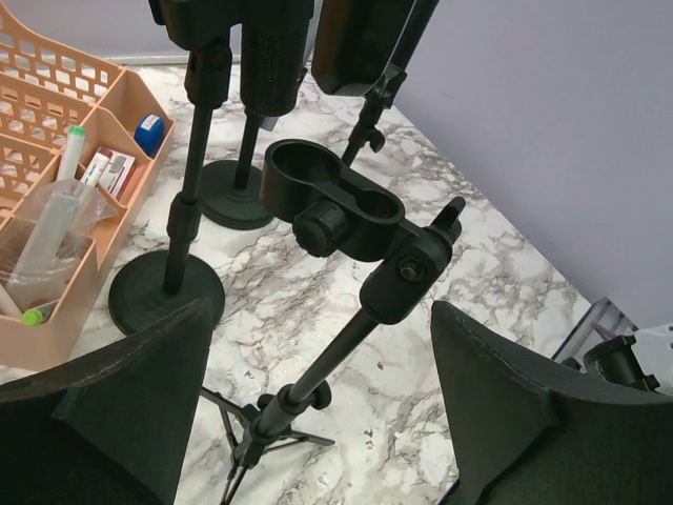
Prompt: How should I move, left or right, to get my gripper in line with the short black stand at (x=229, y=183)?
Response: left

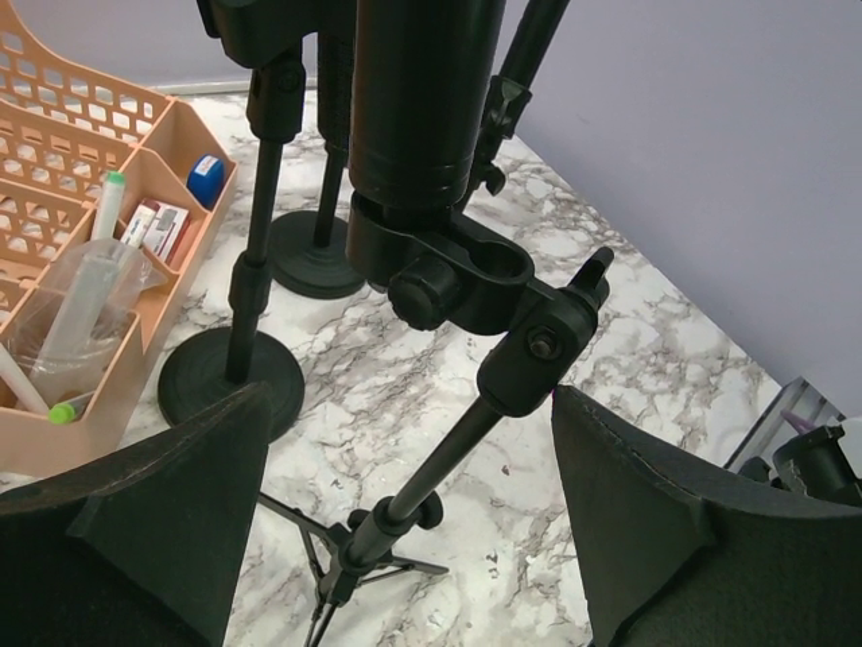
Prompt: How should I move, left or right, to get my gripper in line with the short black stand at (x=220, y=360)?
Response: left

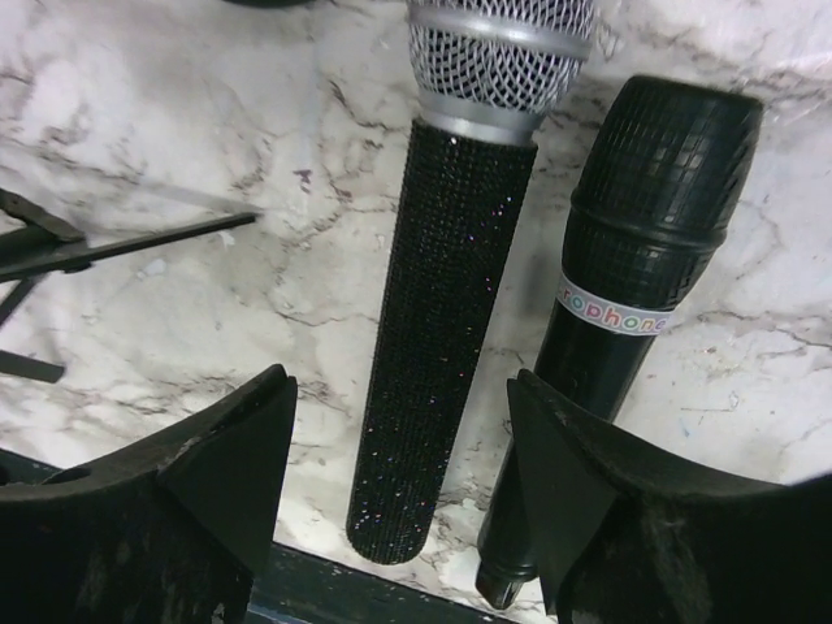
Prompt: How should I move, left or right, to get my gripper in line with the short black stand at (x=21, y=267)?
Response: left

